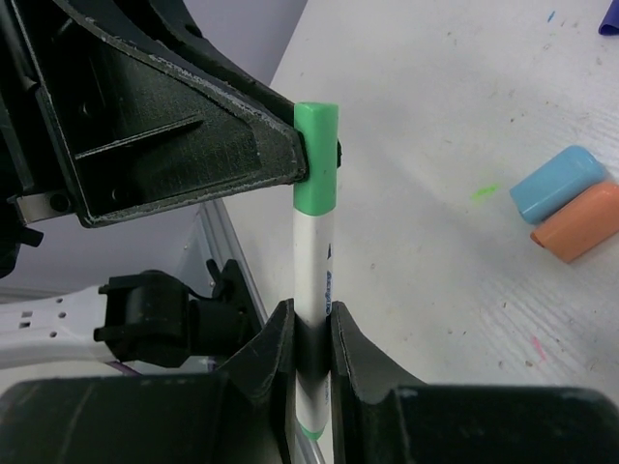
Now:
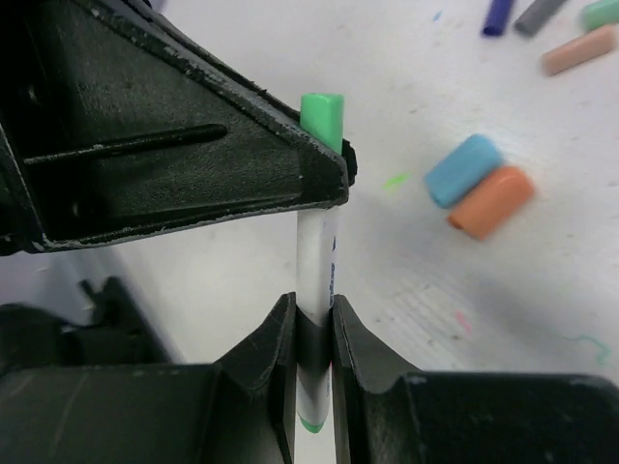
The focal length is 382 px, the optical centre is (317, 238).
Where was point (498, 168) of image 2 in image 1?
[598, 184]
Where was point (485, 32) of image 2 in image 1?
[602, 31]
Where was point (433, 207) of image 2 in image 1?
[519, 222]
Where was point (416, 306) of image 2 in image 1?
[490, 324]
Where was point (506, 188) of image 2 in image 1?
[599, 206]
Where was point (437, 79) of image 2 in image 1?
[542, 85]
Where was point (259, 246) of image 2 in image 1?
[350, 246]
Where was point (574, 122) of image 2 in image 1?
out of view
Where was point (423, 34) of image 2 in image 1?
[532, 37]
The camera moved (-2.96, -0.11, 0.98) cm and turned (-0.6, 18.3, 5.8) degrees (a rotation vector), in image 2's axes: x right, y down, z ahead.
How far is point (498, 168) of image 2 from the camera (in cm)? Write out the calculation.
In image 1: (598, 184)
Lens distortion: small
With the camera's turn undone = (598, 184) rotated by (0.6, -18.3, -5.8) degrees = (436, 170)
Parallax in x = 436 − 498 = -62 px
Pixels from centre = 436 − 317 = 119 px
Depth = (focal length × move right − pixels from centre × move ahead) ÷ parallax = (382 × (-2.96) − 119 × 0.98) ÷ (-62) = (-1130.72 − 116.62) ÷ (-62) = -1247.34 ÷ (-62) = 20.1 cm
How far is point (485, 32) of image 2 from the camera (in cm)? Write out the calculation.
In image 1: (602, 31)
Lens distortion: small
With the camera's turn undone = (602, 31) rotated by (0.6, -18.3, -5.8) degrees = (427, 39)
Parallax in x = 427 − 485 = -58 px
Pixels from centre = 427 − 317 = 110 px
Depth = (focal length × move right − pixels from centre × move ahead) ÷ parallax = (382 × (-2.96) − 110 × 0.98) ÷ (-58) = (-1130.72 − 107.8) ÷ (-58) = -1238.52 ÷ (-58) = 21.4 cm
